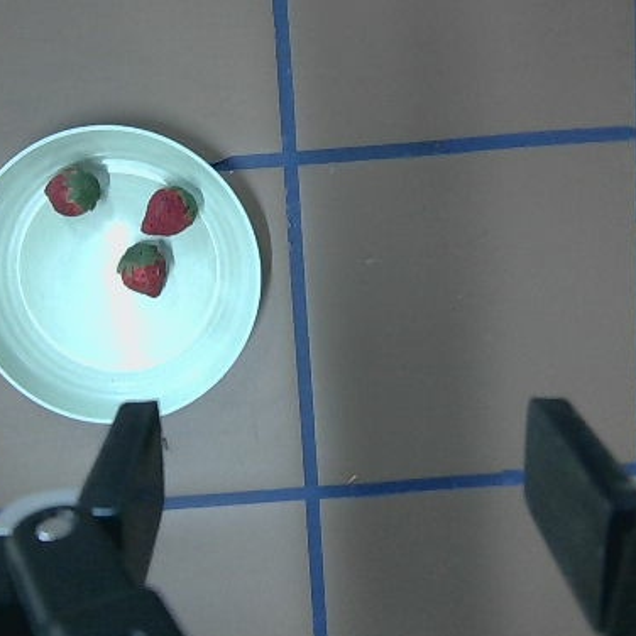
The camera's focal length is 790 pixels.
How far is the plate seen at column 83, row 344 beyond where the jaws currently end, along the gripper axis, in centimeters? 37.0cm.
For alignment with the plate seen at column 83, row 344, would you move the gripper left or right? Left.
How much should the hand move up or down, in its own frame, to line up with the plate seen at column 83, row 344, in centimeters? 11.3cm down.
